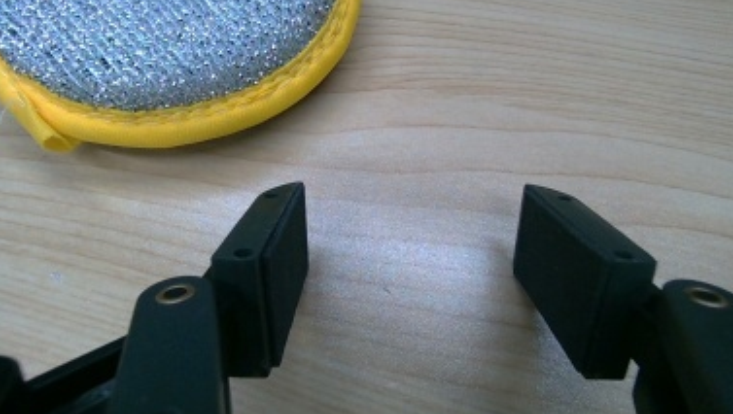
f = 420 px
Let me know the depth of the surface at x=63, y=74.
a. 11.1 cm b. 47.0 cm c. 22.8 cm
a.
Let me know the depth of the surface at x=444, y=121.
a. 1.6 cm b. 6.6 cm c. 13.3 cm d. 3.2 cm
c.
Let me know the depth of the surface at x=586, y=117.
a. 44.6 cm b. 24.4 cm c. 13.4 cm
c.
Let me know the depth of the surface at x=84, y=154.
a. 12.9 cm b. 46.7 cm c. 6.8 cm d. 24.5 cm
a.
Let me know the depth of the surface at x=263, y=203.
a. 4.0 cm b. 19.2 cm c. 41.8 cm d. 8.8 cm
d.
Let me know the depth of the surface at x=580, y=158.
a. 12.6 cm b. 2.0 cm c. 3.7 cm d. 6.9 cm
a.
